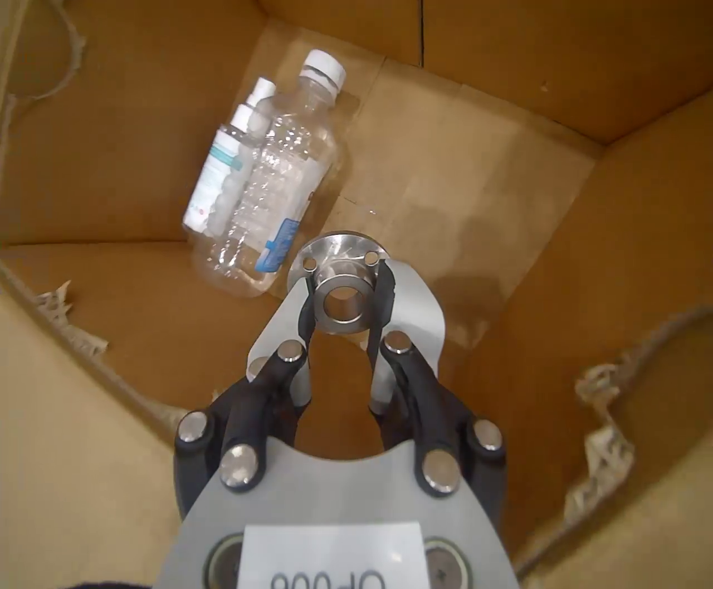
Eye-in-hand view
the metal flange @ (x=339, y=250) camera range - 0.127 m.
point (x=171, y=317) camera range - 0.166 m.
point (x=244, y=112) camera range - 0.201 m.
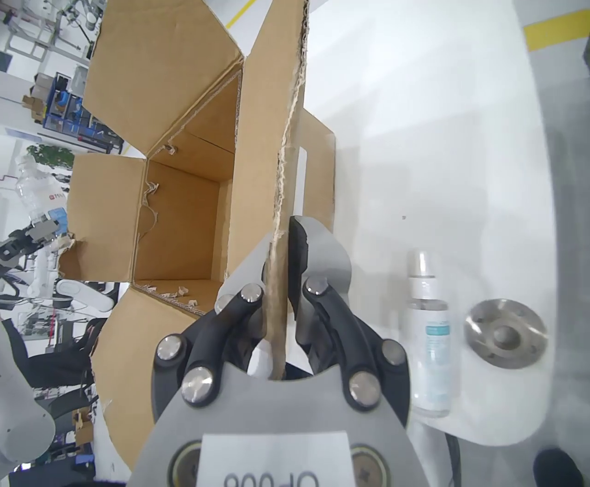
the green plant @ (x=47, y=157) camera range - 4.917 m.
point (x=406, y=213) camera range - 0.234 m.
point (x=159, y=79) camera range - 0.245 m.
